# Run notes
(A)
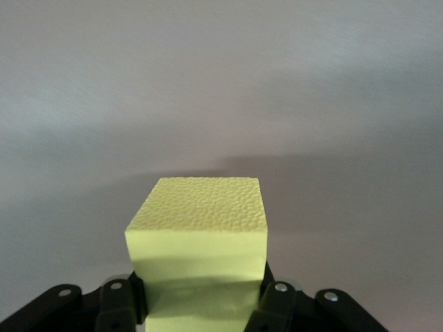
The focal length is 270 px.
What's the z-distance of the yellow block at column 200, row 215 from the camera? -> Approximately 12.6 centimeters.
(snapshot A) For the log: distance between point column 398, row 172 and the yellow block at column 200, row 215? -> Approximately 18.1 centimeters.
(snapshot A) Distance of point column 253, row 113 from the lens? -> Approximately 20.8 centimeters.
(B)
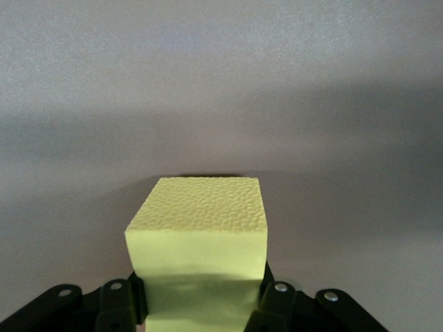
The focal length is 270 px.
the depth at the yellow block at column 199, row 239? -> Approximately 11.1 centimeters.
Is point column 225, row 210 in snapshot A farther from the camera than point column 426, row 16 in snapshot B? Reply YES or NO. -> NO.
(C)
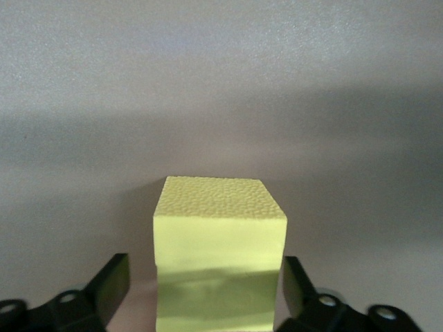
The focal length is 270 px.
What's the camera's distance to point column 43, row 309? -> Approximately 10.5 centimeters.
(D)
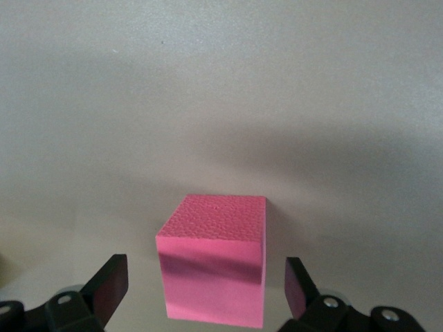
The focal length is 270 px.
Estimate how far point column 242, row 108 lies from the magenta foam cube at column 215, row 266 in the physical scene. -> Approximately 10.1 centimeters.
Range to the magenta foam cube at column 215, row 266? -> Approximately 15.2 centimeters.
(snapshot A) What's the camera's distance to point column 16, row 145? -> Approximately 21.7 centimeters.
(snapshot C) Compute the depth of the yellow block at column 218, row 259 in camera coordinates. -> Approximately 11.8 centimeters.
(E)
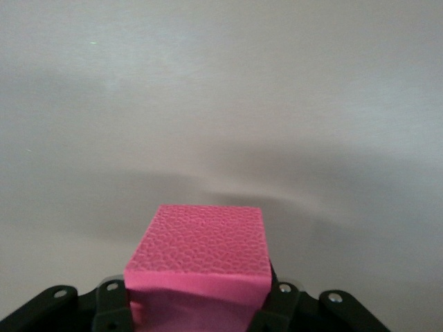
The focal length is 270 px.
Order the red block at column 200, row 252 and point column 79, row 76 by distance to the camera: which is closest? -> The red block at column 200, row 252.
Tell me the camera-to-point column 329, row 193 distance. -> Approximately 23.5 centimeters.
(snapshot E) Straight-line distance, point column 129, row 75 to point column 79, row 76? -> Approximately 4.3 centimeters.
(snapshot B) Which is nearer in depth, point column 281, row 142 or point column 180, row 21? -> Point column 180, row 21.
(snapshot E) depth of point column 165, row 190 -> Approximately 24.1 centimeters.
